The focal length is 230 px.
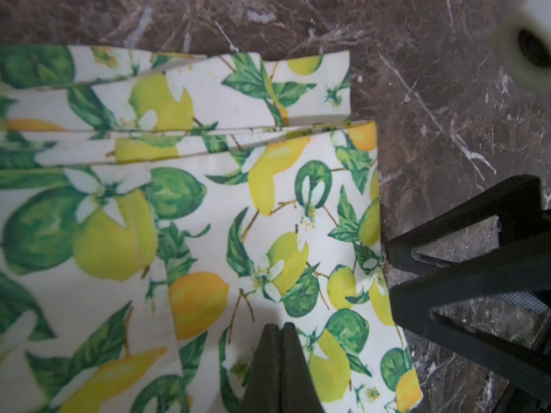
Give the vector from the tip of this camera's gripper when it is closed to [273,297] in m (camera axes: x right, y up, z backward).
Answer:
(-0.002, 0.015, -0.001)

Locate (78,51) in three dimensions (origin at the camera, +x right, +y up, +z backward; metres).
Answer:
(-0.062, 0.046, -0.073)

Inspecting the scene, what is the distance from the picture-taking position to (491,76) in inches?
8.94

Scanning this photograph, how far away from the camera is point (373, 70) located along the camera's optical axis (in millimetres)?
151

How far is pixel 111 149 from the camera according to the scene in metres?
0.073

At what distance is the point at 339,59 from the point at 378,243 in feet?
0.287

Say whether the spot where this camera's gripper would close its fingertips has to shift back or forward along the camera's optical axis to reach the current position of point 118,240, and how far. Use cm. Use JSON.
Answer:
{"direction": "back", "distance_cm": 2.3}

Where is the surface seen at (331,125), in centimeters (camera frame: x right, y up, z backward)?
(2.6, 3.5, -10.6)

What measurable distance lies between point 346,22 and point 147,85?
12.7 centimetres

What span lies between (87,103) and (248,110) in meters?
0.050

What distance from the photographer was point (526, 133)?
0.261 m

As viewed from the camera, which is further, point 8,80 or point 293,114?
point 293,114

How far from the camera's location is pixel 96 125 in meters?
0.072

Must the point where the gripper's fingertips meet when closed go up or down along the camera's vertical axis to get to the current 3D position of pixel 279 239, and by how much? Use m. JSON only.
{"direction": "up", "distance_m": 0.038}

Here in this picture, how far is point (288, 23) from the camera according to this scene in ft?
0.401

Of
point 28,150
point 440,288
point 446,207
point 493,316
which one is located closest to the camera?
point 28,150

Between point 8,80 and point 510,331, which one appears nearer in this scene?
point 8,80

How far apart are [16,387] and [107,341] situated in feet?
0.070

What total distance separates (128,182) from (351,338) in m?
0.114

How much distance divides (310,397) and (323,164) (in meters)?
0.075

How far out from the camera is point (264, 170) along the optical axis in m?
0.089

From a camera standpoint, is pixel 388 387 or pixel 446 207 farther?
pixel 446 207

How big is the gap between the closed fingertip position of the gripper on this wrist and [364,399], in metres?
0.055

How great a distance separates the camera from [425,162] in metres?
0.173

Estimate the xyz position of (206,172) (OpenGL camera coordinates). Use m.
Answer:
(-0.025, 0.011, -0.083)

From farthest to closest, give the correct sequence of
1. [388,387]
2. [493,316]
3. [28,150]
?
[493,316]
[388,387]
[28,150]

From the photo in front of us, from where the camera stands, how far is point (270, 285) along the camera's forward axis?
0.096 metres
